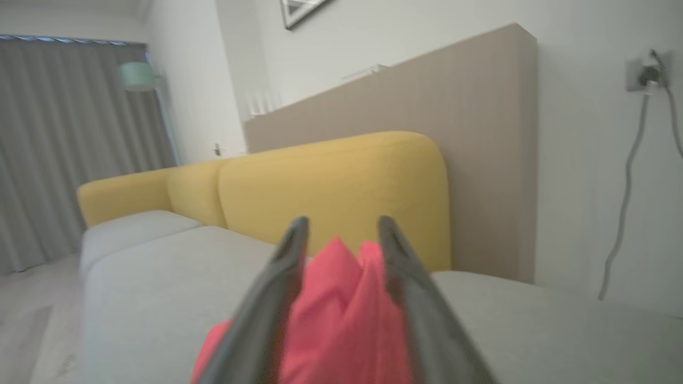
Could you figure out which of point x=442, y=64 and point x=203, y=156 is farther away?

When point x=442, y=64 and point x=203, y=156 are compared by camera distance, the farther is point x=203, y=156.

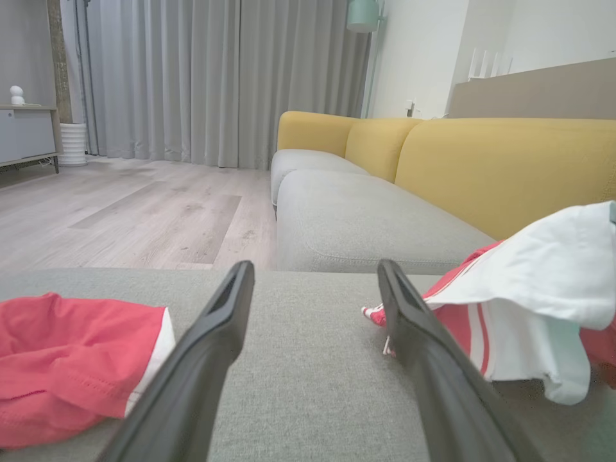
Could you figure out which of point x=59, y=92 and point x=484, y=215 is farther away?

When point x=59, y=92 and point x=484, y=215 are compared by camera distance, the farther is point x=59, y=92.

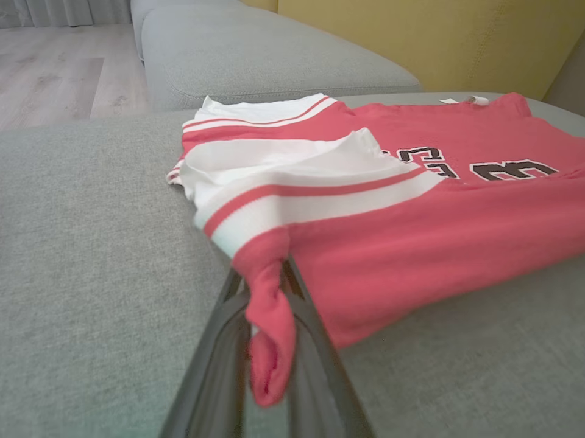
Could you figure out which of point x=172, y=373 and point x=48, y=226 is farther away?

When point x=172, y=373 and point x=48, y=226 are compared by camera distance, the farther is point x=48, y=226.

